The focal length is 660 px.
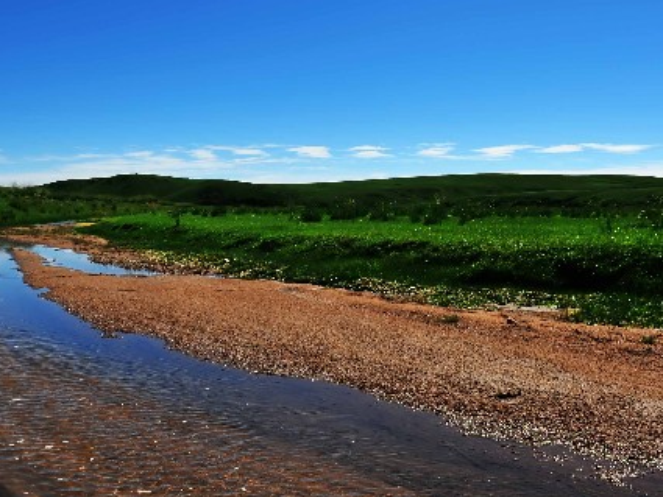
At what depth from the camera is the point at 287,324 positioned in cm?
2252

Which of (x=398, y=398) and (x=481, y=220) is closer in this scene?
(x=398, y=398)

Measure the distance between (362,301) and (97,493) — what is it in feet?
60.3

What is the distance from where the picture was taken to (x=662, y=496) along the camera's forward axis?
10.4 meters

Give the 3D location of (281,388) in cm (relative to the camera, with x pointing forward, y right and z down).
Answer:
(1560, -120, 331)

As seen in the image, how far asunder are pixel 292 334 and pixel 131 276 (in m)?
17.7

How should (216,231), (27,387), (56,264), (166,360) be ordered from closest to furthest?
1. (27,387)
2. (166,360)
3. (56,264)
4. (216,231)

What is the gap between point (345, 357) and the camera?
18314 mm

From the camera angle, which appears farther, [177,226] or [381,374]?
[177,226]

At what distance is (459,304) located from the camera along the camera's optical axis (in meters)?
26.5

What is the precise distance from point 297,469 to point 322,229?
35648 millimetres

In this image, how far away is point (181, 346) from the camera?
64.0 ft

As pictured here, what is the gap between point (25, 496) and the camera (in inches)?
376

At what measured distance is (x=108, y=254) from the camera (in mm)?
48735

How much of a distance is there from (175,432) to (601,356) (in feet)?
38.8

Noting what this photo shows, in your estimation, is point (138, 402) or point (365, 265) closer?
point (138, 402)

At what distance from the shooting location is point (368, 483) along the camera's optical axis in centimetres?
1057

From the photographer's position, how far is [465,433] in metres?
12.8

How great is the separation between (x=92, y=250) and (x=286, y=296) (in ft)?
98.7

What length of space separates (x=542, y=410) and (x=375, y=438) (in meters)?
3.74

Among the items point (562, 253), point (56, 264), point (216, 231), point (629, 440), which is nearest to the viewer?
point (629, 440)

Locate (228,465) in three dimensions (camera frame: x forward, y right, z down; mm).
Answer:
(11043, -1735, 3630)

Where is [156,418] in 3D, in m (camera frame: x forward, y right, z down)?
(13.16, -3.53, 3.43)
